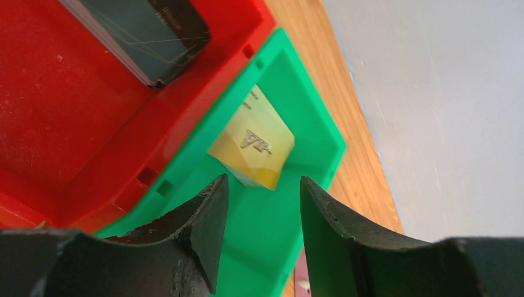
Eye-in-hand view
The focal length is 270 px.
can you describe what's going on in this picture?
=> two black gripper fingers are reaching over a green bin with a yellowish item inside. next to it is a red bin holding a dark, flat-looking item. there's a wood-coloured surface and a pale grey area off to the right.
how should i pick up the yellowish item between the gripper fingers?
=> grip it gently by its sides
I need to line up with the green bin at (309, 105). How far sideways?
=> Right by 33 mm
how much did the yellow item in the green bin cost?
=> can't tell from the photo
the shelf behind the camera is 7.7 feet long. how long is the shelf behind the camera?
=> the shelf behind the camera is 7.7 feet long.
